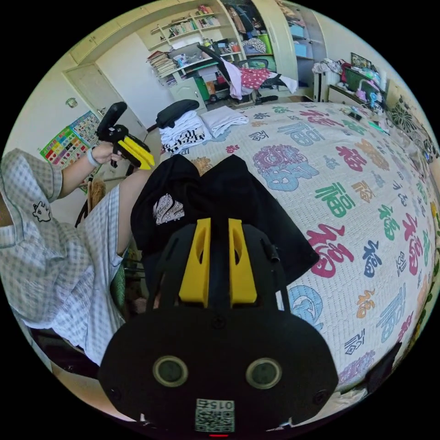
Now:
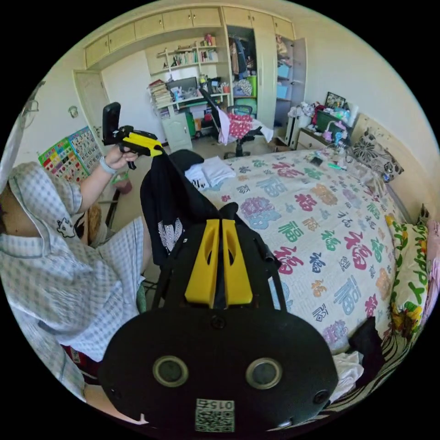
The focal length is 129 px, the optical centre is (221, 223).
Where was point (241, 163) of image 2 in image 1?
[257, 110]
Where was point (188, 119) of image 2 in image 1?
[198, 83]
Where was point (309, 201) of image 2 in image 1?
[357, 158]
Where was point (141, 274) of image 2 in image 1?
[118, 254]
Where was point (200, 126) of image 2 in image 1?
[214, 89]
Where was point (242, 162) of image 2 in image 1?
[259, 109]
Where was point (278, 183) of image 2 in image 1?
[310, 129]
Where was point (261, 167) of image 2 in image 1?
[285, 112]
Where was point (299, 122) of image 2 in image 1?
[326, 79]
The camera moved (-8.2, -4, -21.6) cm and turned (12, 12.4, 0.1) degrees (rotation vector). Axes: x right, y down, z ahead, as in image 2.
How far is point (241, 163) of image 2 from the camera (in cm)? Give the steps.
In image 1: (257, 110)
Lens distortion: too large to triangulate
Depth by eye ≈ 85.9 cm
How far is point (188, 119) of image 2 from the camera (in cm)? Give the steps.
In image 1: (198, 83)
Lens distortion: too large to triangulate
Depth by eye ≈ 176.2 cm
